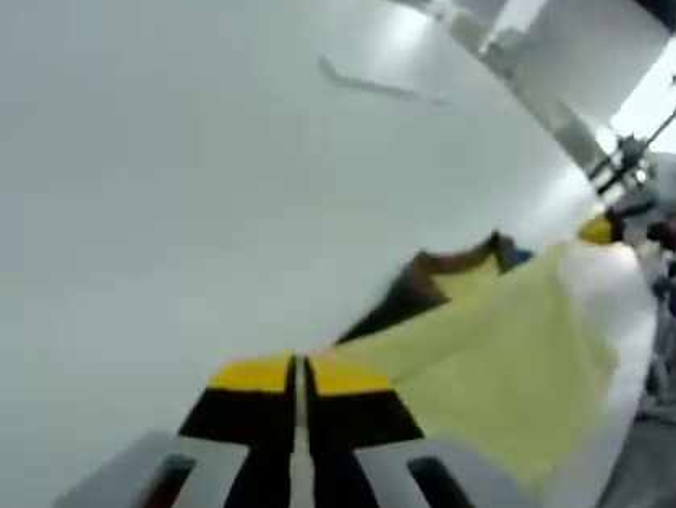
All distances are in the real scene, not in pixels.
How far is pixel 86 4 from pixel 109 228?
1.170ft

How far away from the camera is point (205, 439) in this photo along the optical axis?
6.6 centimetres

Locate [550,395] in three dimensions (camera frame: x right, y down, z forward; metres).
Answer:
(0.192, 0.130, 0.248)

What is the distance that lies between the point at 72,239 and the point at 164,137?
0.10 meters

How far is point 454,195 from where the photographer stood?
0.34 metres

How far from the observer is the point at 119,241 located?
0.16 m

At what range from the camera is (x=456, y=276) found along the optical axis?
0.875 feet

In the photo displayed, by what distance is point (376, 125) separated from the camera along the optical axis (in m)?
0.35

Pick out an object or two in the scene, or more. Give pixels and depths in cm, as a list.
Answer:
- garment [495,365]: 23.5 cm

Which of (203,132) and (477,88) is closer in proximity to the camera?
(203,132)

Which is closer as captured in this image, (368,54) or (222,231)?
(222,231)

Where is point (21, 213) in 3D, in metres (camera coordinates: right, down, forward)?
(-0.182, -0.017, 0.137)

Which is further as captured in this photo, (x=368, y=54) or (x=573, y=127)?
(x=573, y=127)

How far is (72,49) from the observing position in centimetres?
21.2

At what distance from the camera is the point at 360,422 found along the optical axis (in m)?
0.08

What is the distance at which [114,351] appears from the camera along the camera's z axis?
0.447 ft

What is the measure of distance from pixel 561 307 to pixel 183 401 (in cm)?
36.1

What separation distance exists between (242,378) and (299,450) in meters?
0.08
